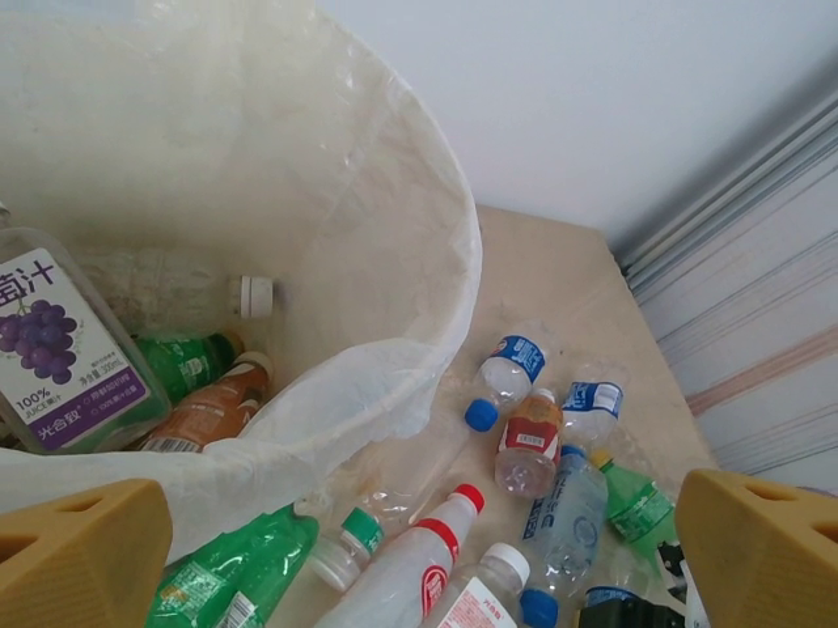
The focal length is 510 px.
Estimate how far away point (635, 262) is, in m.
0.917
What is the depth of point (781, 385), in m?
0.703
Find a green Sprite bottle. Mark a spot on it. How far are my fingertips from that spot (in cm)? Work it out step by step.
Where the fingertips would meet: pixel (418, 496), depth: about 9.4 cm
Green Sprite bottle: pixel (642, 510), depth: about 52.1 cm
Ahead = object depth - fingertip depth = 52.1 - 9.4 = 42.7 cm
Right of the fingertips: about 23.4 cm
Down from the fingertips: about 17.2 cm
Total distance = sqrt(ahead^2 + right^2 + down^2) = sqrt(42.7^2 + 23.4^2 + 17.2^2) = 51.6 cm
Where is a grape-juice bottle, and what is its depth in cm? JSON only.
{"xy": [80, 391], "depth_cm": 26.6}
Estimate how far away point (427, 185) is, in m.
0.251
